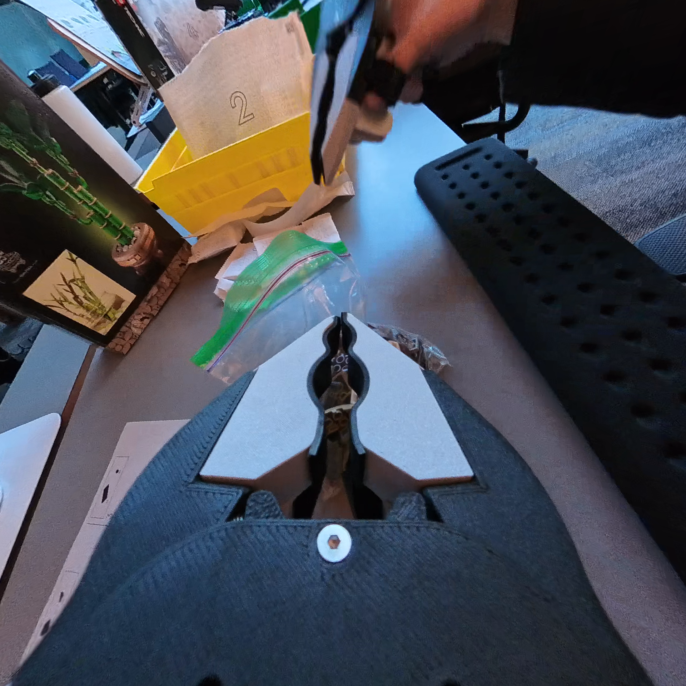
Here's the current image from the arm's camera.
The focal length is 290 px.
In this image, the point at [50, 234] is behind the point at [659, 553] by roughly 0.167 m.
Relative to the camera, the point at [228, 451] sits at a depth of 0.070 m.
The point at [373, 478] sits 0.071 m from the camera.
